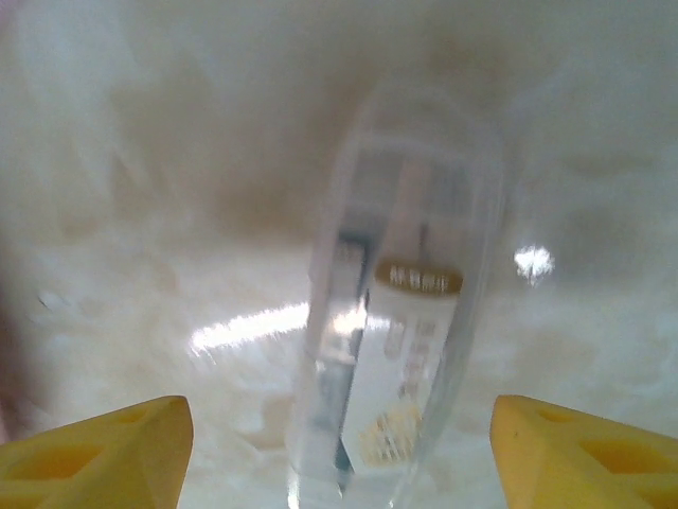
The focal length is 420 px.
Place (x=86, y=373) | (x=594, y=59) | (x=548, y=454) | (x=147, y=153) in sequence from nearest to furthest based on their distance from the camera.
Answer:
(x=548, y=454) → (x=594, y=59) → (x=147, y=153) → (x=86, y=373)

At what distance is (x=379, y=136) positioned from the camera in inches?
4.33

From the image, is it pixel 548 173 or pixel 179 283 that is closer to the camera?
pixel 548 173

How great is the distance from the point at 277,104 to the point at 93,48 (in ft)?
0.17

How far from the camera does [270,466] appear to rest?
0.16 meters

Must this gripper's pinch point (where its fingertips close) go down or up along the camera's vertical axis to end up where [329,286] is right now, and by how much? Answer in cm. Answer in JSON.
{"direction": "up", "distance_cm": 2.7}

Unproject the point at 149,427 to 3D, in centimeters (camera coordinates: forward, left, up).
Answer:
(7.5, 3.4, -3.1)

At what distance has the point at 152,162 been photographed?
0.12 m

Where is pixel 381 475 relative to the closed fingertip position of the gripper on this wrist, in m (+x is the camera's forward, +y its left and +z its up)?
(0.039, -0.013, -0.034)

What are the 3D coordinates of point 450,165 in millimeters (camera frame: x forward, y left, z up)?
(110, -30, 25)

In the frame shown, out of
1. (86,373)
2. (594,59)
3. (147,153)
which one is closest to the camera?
(594,59)

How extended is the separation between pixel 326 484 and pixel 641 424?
0.11 metres

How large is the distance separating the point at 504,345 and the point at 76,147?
0.464 feet

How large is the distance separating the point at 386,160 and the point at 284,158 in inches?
1.10

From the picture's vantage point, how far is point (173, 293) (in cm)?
13.6

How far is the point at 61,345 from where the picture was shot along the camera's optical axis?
0.15 m

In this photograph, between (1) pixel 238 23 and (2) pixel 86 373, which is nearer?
(1) pixel 238 23

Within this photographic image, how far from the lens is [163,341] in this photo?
0.14 m

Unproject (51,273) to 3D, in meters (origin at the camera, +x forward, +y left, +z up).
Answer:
(0.140, 0.097, -0.005)

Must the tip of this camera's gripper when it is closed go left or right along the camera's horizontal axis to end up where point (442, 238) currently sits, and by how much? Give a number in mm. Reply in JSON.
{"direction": "right", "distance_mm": 28}

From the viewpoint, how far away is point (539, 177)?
0.355 ft

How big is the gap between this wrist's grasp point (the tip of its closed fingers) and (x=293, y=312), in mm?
46

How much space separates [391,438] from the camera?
0.404 ft

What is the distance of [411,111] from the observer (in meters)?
0.11

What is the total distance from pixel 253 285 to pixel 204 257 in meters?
0.02

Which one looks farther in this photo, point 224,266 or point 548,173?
point 224,266

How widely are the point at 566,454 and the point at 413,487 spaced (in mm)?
102
